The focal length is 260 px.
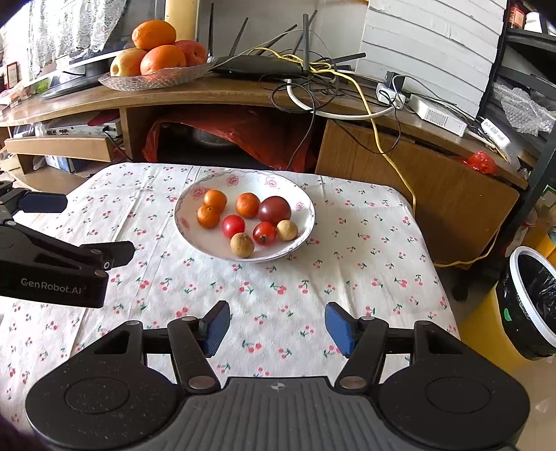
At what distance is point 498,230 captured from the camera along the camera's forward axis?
1.403 ft

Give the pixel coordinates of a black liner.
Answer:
[520,322]

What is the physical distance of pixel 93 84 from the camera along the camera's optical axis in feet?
1.549

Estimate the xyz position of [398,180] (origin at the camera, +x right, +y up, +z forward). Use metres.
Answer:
(0.214, 0.117, 0.423)

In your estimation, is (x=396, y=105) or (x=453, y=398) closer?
(x=453, y=398)

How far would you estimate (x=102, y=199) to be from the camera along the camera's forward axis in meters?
0.349

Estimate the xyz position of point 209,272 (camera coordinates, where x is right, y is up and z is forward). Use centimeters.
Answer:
(-8.2, -3.3, 29.2)

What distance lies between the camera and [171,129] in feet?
1.580

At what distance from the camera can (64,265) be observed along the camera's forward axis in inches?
3.73

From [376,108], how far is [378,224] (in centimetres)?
22.7

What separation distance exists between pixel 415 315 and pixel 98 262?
12.28 inches

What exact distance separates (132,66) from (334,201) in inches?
17.44

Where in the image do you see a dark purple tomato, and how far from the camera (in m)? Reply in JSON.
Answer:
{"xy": [275, 209], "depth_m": 0.318}

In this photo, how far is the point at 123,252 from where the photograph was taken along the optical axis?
162 mm

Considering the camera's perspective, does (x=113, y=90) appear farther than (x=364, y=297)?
Yes

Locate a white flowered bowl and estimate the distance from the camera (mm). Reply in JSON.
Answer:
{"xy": [302, 207], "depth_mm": 351}

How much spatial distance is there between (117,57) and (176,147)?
0.256m

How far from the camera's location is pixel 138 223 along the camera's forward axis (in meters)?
0.327

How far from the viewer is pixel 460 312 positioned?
22.52 inches

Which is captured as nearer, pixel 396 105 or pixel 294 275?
pixel 294 275
